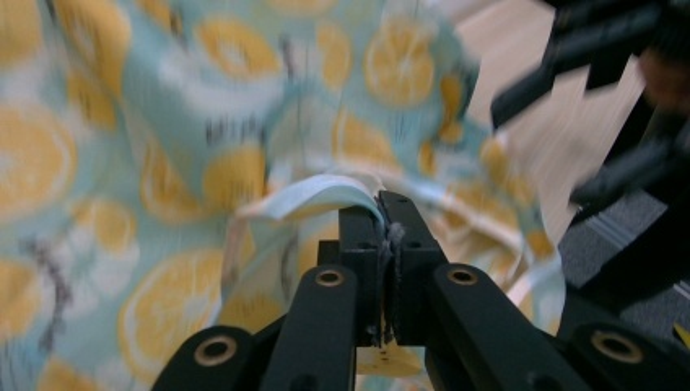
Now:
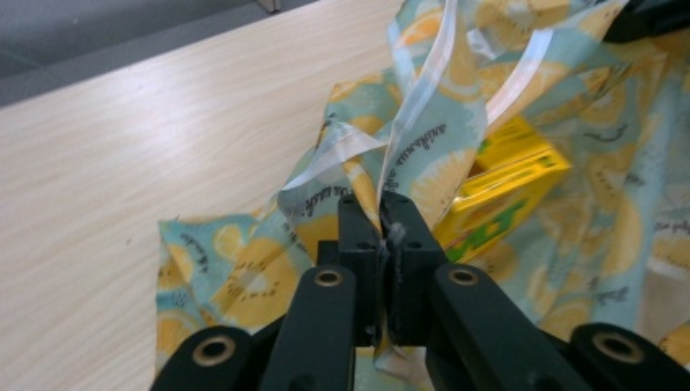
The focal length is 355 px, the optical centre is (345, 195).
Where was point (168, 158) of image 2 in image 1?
out of view
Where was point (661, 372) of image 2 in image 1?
on the gripper
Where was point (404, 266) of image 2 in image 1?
on the gripper
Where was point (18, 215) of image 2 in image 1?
out of view
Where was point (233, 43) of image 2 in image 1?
out of view
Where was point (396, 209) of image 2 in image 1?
on the gripper
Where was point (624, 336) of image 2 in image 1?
on the gripper
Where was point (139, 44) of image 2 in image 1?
out of view
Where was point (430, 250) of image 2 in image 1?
on the gripper
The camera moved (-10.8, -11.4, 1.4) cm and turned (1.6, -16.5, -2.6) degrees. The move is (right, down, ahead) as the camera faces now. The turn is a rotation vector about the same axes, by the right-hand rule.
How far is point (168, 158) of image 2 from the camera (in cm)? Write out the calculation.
Match in image 1: out of view, so can't triangulate
Depth ≈ 29.2 cm
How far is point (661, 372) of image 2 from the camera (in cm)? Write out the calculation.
Match in image 1: it moves with the camera, so can't triangulate
Depth ≈ 5.1 cm
